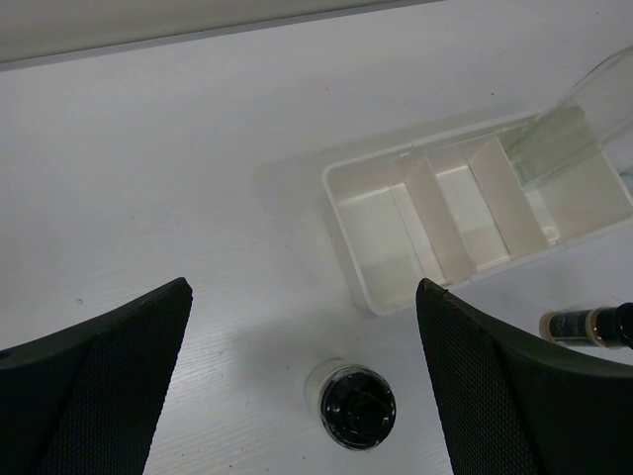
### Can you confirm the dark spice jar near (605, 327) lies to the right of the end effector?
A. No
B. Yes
B.

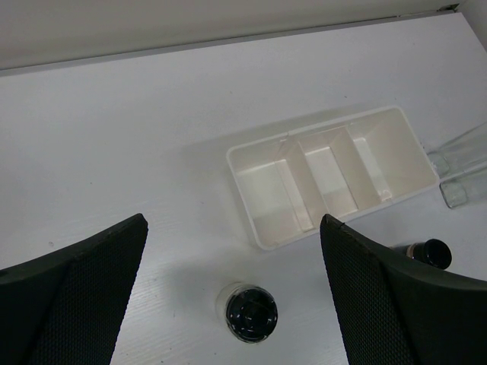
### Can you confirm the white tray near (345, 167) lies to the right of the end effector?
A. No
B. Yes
B.

